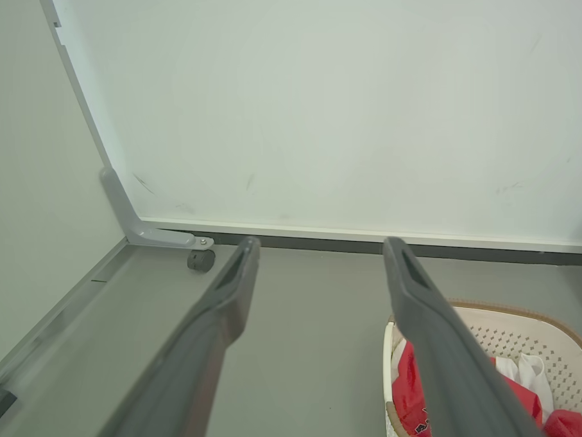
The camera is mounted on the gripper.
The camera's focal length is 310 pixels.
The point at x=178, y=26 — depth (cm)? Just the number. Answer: 57.6
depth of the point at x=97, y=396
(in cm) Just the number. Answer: 53.0
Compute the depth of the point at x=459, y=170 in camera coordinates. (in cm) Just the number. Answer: 63.3
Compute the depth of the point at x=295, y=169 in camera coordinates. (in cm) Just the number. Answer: 69.3
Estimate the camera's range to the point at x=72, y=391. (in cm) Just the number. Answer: 53.9
